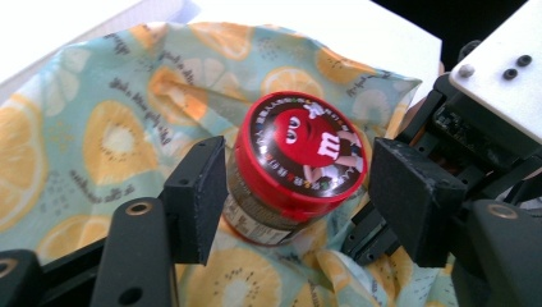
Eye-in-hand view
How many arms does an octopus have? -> Eight
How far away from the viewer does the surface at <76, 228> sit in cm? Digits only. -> 11.9
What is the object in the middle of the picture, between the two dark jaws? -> A jar with a red lid
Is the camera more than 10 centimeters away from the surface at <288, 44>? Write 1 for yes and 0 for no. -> 1
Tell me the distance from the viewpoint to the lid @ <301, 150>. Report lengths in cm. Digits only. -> 12.7
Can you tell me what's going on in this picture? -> A black robotic gripper is positioned around a red-topped jar standing on a cloth printed with orange slices.
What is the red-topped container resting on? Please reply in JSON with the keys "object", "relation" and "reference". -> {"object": "red-topped container", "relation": "on", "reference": "cloth with orange slice print"}
